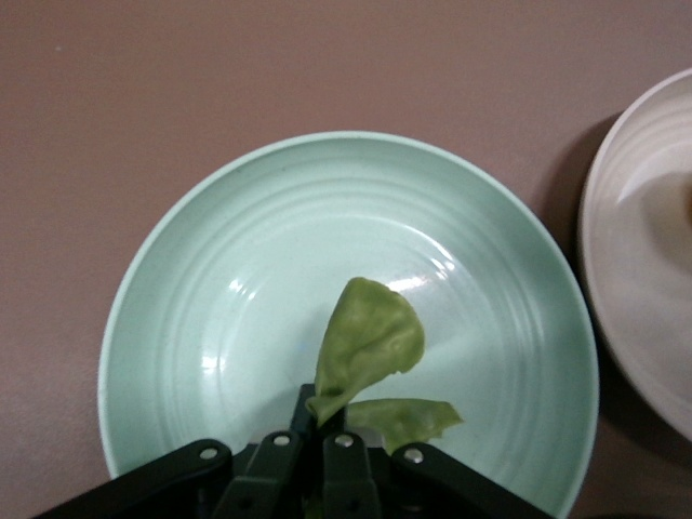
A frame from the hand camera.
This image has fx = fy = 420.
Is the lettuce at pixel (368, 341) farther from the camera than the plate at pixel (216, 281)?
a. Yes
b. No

b

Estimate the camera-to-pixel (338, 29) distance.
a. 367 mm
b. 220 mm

b

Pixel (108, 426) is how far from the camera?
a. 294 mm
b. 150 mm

b

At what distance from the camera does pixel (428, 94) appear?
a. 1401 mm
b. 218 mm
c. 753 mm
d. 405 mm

b

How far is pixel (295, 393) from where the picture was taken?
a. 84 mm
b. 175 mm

b

